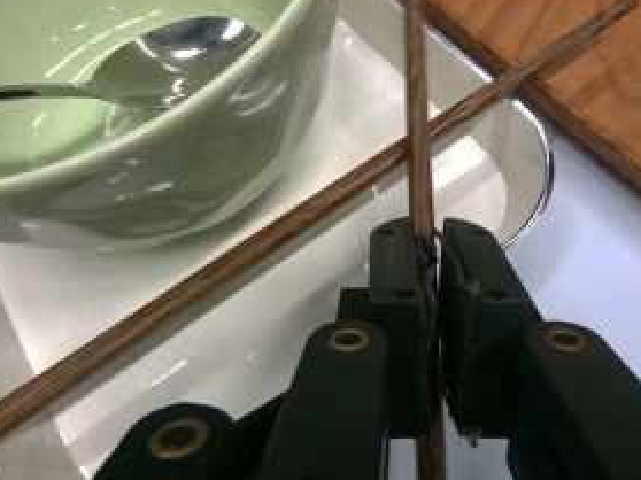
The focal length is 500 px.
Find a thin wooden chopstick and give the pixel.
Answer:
(419, 120)

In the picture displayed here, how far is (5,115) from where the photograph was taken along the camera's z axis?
0.493 feet

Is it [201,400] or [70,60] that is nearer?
[201,400]

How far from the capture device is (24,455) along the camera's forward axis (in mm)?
119

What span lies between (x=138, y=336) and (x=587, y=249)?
112 millimetres

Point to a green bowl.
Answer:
(104, 143)

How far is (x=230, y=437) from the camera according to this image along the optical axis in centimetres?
6.1

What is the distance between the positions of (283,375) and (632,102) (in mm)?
124

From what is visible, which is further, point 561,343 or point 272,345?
point 272,345

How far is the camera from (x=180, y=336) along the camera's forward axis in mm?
134

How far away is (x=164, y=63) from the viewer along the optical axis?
0.14 m

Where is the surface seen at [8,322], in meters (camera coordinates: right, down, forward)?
(-0.084, 0.023, 0.145)

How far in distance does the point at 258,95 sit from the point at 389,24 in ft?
0.28

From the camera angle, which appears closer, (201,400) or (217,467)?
(217,467)

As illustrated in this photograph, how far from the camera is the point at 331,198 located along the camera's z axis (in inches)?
4.64

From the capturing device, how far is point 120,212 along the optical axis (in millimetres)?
98

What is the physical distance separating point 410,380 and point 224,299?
6.9 cm

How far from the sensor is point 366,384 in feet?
0.21

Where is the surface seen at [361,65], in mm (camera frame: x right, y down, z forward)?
(14, -57, 162)

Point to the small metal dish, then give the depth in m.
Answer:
[492, 164], 0.139 m

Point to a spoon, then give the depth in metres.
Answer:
(157, 49), 0.146 metres
